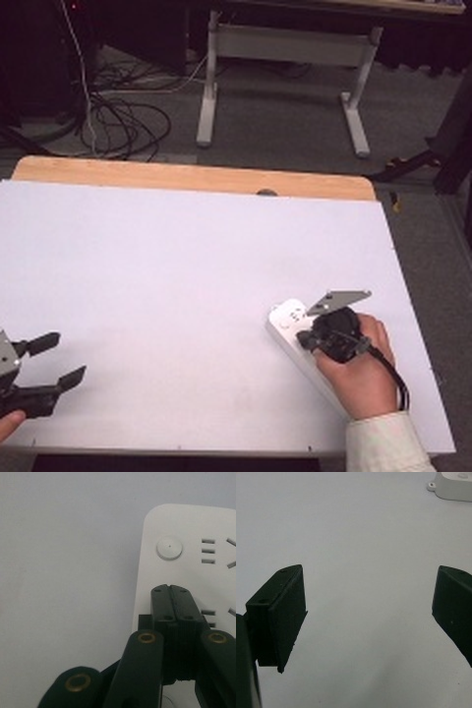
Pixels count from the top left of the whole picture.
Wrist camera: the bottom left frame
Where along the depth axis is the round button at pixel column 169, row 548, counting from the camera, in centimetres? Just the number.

11.4

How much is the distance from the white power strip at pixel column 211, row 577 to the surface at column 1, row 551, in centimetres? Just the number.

14.5

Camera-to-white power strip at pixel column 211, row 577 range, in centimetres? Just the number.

10.9

